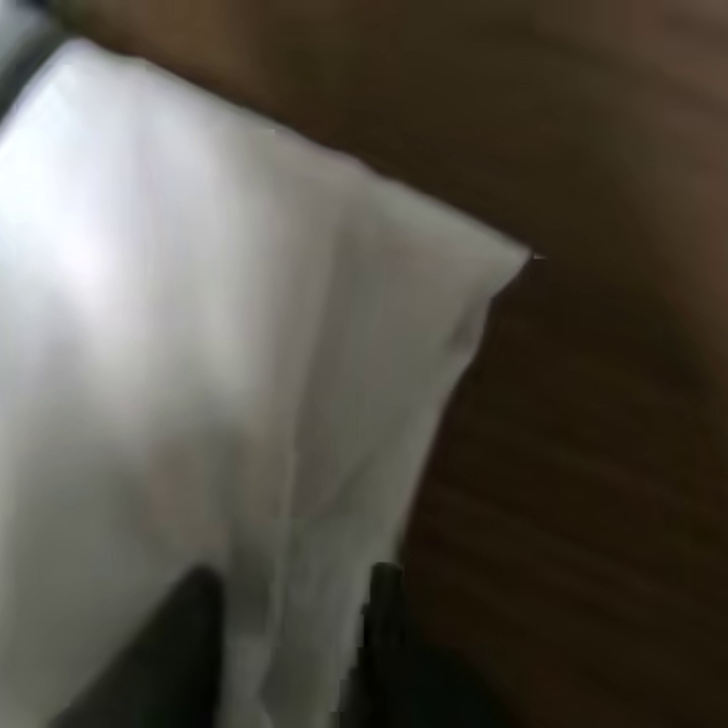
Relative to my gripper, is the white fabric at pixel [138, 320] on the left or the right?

left

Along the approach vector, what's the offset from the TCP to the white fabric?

1.7 inches

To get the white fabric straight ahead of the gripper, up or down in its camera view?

up

